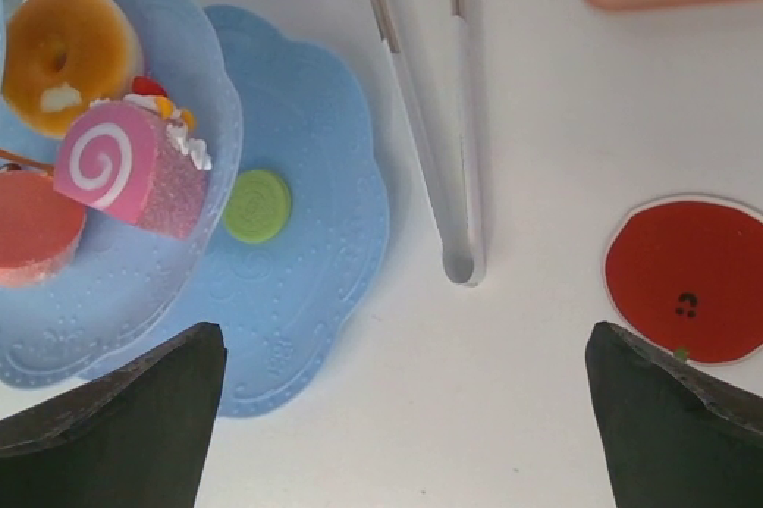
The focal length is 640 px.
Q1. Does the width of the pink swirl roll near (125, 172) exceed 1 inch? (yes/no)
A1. yes

